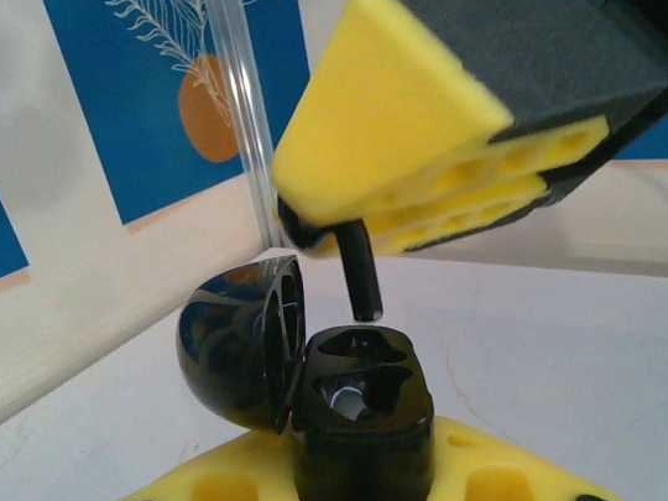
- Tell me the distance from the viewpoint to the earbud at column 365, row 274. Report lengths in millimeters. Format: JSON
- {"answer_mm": 90}
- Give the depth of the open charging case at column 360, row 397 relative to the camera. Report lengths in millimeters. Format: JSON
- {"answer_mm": 74}
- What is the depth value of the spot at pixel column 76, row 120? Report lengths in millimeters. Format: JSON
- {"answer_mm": 590}
